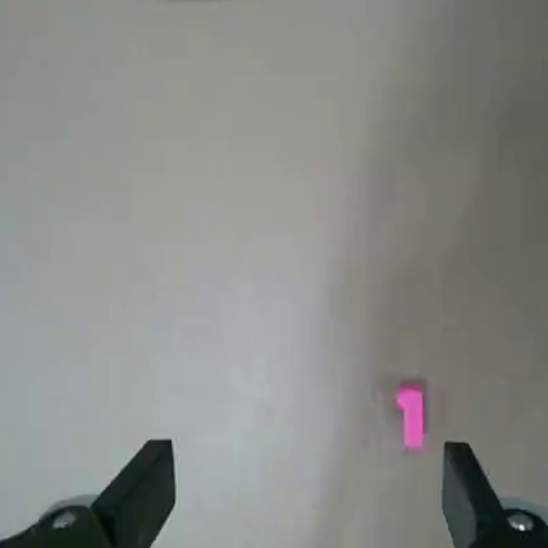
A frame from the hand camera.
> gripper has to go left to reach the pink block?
No
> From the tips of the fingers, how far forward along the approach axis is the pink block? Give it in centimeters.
15.4
